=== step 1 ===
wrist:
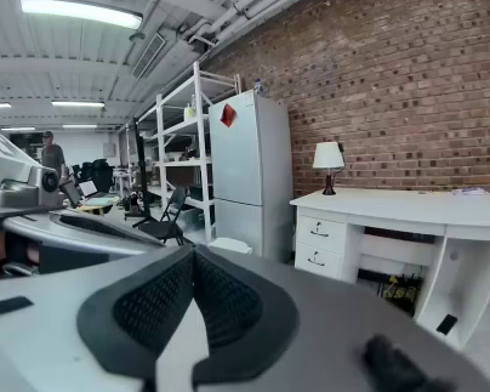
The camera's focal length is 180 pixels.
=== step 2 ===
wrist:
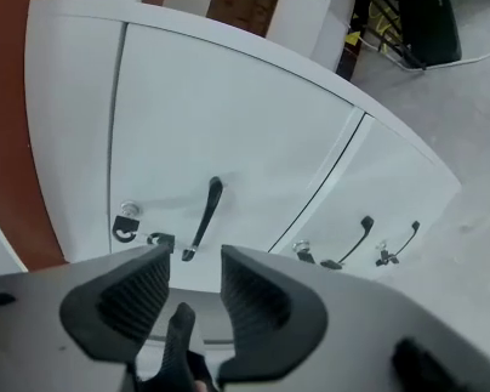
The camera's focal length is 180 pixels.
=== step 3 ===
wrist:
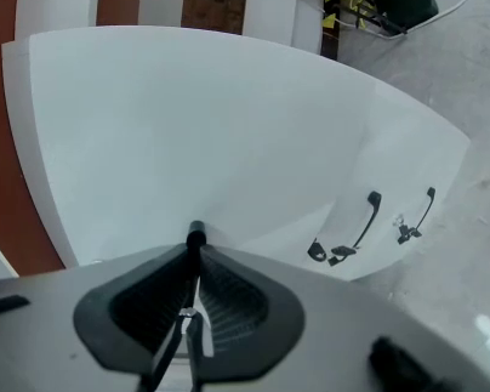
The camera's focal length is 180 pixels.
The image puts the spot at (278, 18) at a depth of 0.39 metres.
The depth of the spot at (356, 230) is 0.24 metres.
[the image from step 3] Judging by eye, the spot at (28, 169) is 0.09 metres from the camera.
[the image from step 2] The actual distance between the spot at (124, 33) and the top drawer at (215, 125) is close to 0.09 metres.
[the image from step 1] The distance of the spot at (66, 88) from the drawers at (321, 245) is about 5.32 metres.
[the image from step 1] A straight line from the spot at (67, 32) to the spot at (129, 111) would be 2.95 metres long.
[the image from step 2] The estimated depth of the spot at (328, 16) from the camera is 0.49 metres.
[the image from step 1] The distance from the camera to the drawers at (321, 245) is 1.20 metres.
